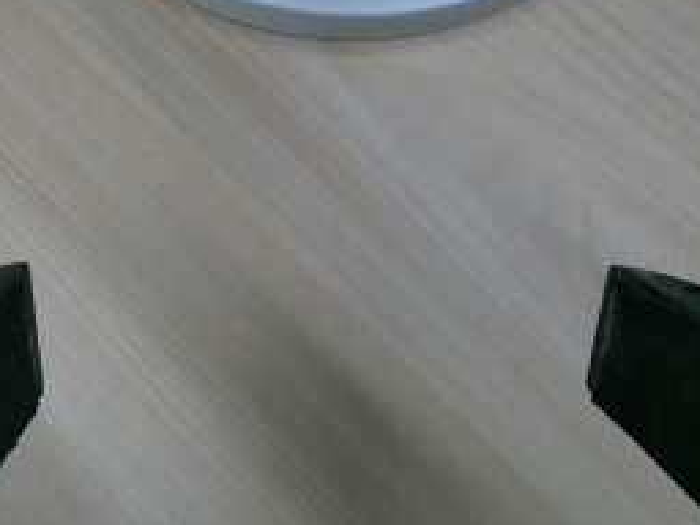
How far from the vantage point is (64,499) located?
148 mm

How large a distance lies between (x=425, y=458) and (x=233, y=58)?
12.5cm

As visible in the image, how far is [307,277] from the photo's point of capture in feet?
0.54

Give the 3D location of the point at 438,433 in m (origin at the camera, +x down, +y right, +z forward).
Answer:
(0.045, 0.023, 0.163)

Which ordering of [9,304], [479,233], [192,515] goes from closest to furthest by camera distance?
[9,304] < [192,515] < [479,233]

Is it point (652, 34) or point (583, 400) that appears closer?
point (583, 400)

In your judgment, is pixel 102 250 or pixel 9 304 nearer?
pixel 9 304

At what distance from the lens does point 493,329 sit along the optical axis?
0.17 meters

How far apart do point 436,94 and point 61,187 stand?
113 mm

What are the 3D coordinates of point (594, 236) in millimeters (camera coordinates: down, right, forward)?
(-7, 67, 177)

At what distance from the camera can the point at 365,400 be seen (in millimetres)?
162

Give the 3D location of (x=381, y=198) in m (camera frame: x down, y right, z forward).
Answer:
(-0.018, 0.008, 0.172)

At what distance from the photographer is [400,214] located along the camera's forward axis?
172 millimetres

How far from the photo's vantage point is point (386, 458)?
0.525ft

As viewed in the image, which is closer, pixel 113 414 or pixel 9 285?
pixel 9 285

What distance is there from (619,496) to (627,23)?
0.14 m

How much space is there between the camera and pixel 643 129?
18.4 cm

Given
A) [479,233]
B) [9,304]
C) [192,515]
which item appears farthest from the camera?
[479,233]

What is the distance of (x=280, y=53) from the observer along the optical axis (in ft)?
0.58

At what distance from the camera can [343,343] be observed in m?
0.16

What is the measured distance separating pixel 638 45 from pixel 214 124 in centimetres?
12.8

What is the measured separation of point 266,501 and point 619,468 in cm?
9.2

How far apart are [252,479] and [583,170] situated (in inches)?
4.96
